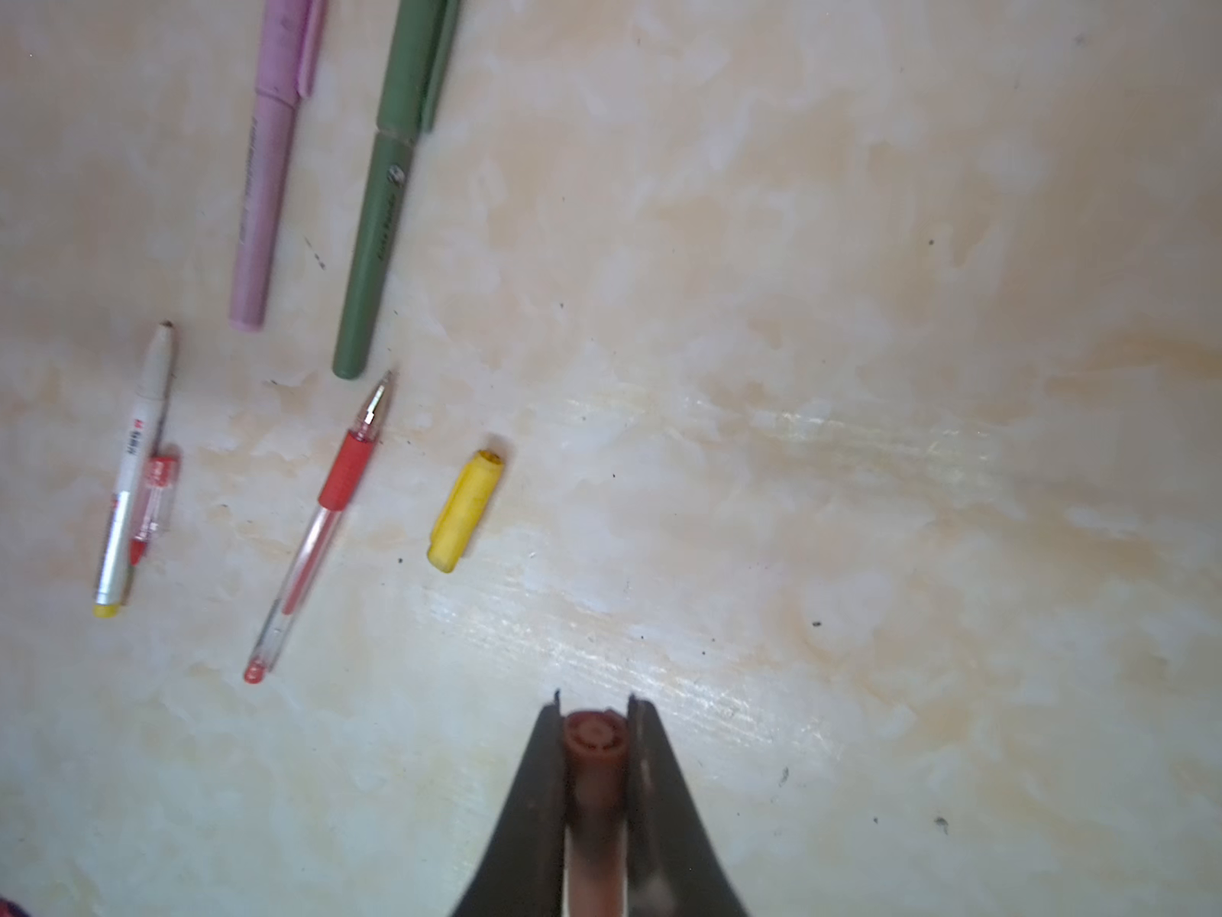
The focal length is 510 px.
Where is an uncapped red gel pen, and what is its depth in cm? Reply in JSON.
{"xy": [318, 523], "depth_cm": 20.1}
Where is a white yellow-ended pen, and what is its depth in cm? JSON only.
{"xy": [130, 476], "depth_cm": 22.2}
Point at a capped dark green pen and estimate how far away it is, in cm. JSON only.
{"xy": [381, 221], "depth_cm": 17.9}
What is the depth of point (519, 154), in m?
0.173
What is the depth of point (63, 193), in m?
0.228
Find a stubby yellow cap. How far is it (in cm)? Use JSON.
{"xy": [465, 508], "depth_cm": 17.7}
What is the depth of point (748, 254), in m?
0.157
